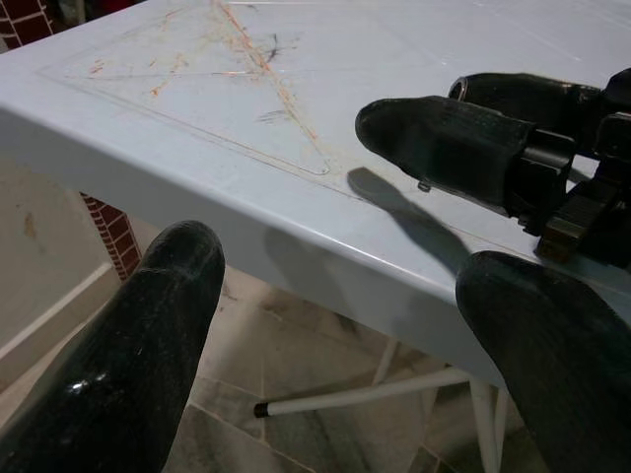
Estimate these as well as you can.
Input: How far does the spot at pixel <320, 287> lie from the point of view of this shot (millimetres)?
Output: around 170 millimetres
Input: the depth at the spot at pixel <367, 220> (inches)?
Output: around 6.4 inches
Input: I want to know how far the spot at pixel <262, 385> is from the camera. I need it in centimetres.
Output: around 83.3 centimetres
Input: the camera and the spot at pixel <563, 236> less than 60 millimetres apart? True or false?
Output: false
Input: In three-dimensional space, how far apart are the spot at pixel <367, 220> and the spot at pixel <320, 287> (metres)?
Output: around 0.035 metres
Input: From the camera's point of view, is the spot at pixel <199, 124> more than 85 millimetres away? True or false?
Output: true
